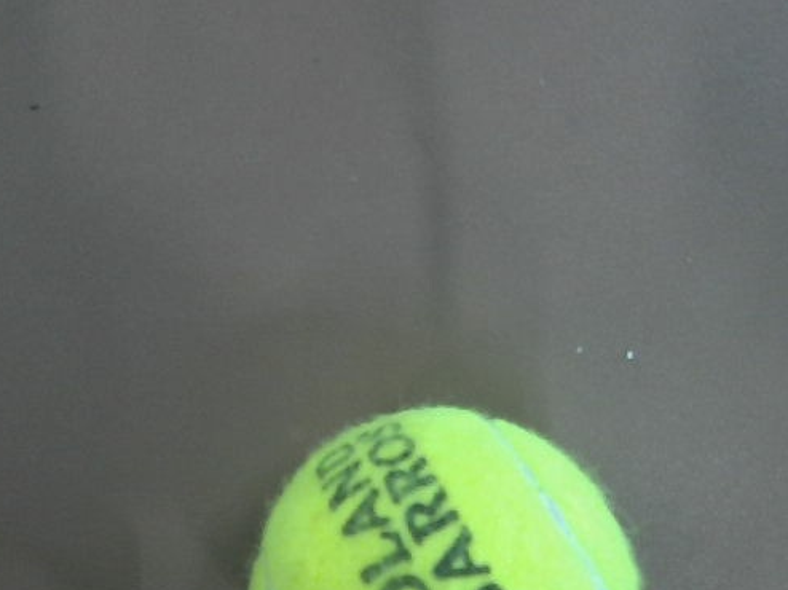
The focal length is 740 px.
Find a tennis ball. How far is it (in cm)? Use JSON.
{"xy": [436, 528], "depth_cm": 10.9}
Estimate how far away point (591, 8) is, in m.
0.16
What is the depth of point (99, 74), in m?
0.16
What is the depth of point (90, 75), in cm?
16.1
